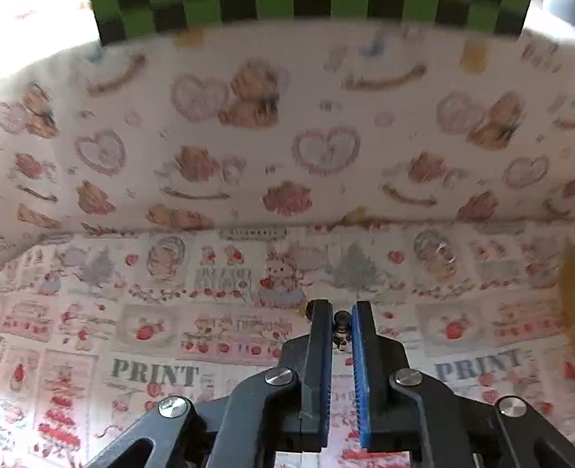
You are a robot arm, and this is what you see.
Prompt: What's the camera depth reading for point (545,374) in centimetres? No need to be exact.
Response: 14

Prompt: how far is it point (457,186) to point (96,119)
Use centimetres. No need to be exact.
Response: 22

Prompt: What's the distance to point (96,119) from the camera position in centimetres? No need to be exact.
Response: 16

